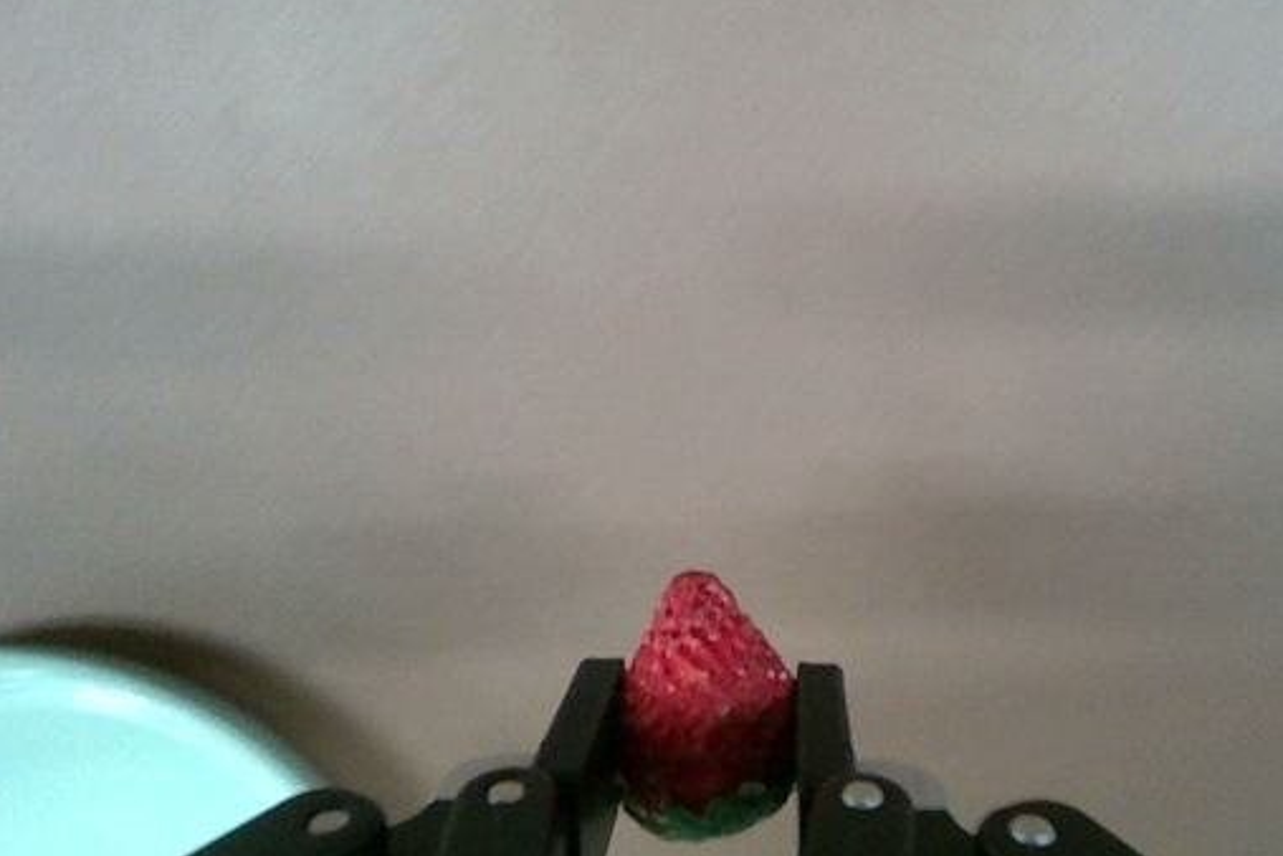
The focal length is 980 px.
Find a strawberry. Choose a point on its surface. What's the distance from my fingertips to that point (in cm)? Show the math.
Where the fingertips would meet: at (708, 756), depth ≈ 16.4 cm
Strawberry: at (707, 692), depth ≈ 13.8 cm
Forward = object depth − fingertip depth = 13.8 − 16.4 = -2.6 cm
Right of the fingertips ≈ 0.2 cm
Down from the fingertips ≈ -1.9 cm
Distance = √(forward² + right² + down²) = √((-2.6)² + 0.2² + (-1.9)²) = 3.2 cm
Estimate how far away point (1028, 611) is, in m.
0.266
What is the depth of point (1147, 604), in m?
0.266
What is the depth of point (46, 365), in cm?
25.2
